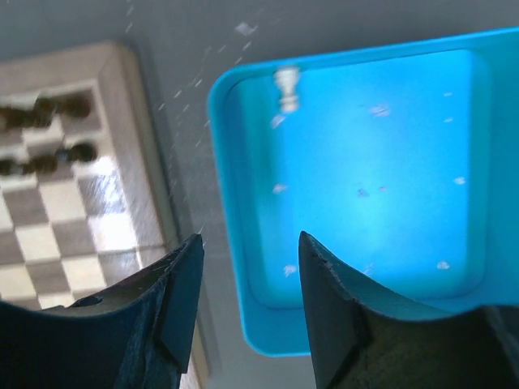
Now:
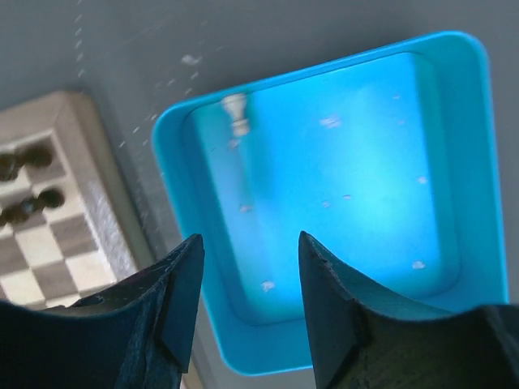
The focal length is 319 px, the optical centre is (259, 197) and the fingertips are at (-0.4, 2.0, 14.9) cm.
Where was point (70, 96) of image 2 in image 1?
[117, 49]
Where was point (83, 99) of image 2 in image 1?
[128, 54]
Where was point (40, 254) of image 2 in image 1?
[62, 210]
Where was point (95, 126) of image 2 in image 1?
[137, 83]
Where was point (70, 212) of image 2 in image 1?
[101, 169]
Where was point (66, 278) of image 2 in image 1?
[87, 237]
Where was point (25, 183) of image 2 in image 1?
[58, 133]
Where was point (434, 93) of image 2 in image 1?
[487, 94]
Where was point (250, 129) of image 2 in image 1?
[298, 106]
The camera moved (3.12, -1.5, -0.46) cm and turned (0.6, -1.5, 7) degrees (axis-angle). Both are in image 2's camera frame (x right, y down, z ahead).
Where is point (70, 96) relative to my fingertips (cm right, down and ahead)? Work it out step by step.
Match in image 1: (117, 49)
Lens distortion: small
With the camera's turn undone = (117, 49) rotated by (-0.6, 1.5, -7) degrees = (111, 72)
Parallax in x = 111 - 70 = 41 px
Pixels from centre = 111 - 259 = -148 px
Depth = (focal length * move right - pixels from centre * move ahead) / parallax = (319 * 3.12 - (-148) * (-0.46)) / 41 = (995.28 - 68.08) / 41 = 927.2 / 41 = 22.6 cm
Right of the camera: about -13.6 cm
Down from the camera: about -7.2 cm
Offset = (right, down, depth) - fingertips = (-13.6, -7.2, 22.6) - (-0.4, 2.0, 14.9) = (-13.2, -9.2, 7.7) cm
Would closing now pinch that exact spot? no
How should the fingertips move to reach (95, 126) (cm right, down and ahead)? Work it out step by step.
Match in image 1: (137, 83)
Lens distortion: small
With the camera's turn undone = (137, 83) rotated by (-0.6, 1.5, -7) degrees = (134, 103)
Parallax in x = 134 - 95 = 39 px
Pixels from centre = 134 - 259 = -125 px
Depth = (focal length * move right - pixels from centre * move ahead) / parallax = (319 * 3.12 - (-125) * (-0.46)) / 39 = (995.28 - 57.5) / 39 = 937.78 / 39 = 24.0 cm
Right of the camera = (x - centre x) * depth / focal length = (95 - 259) * 24.0 / 319 = -12.3 cm
Down from the camera = (y - centre y) * depth / focal length = (126 - 197) * 24.0 / 319 = -5.3 cm
Offset = (right, down, depth) - fingertips = (-12.3, -5.3, 24.0) - (-0.4, 2.0, 14.9) = (-11.9, -7.3, 9.1) cm
Would closing now pinch that exact spot? no
